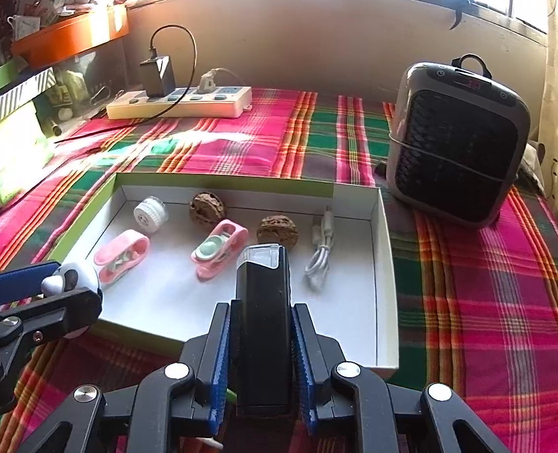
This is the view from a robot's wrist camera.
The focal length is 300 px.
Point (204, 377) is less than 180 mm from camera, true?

Yep.

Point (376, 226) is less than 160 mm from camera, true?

Nope.

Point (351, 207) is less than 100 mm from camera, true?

Nope.

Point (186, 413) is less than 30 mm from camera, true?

Nope.

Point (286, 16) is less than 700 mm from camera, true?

Yep.

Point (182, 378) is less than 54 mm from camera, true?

Nope.

